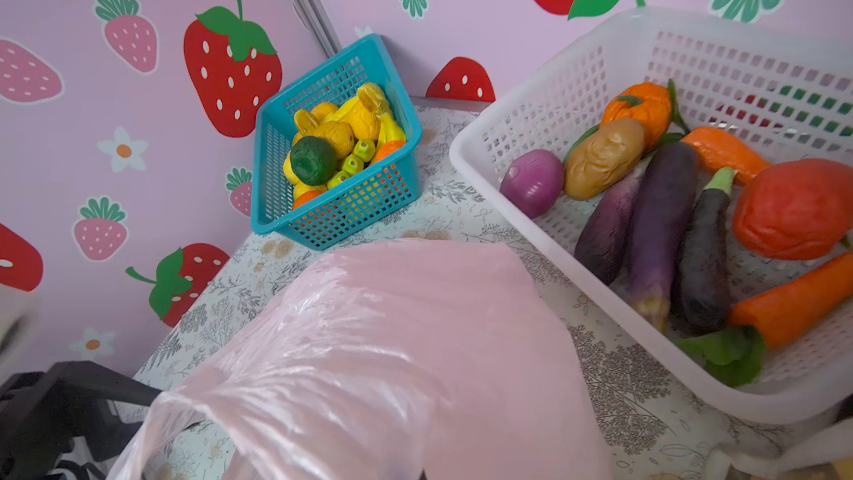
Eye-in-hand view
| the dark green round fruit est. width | 67mm |
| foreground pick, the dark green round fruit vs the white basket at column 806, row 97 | the white basket |
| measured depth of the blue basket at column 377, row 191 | 475mm |
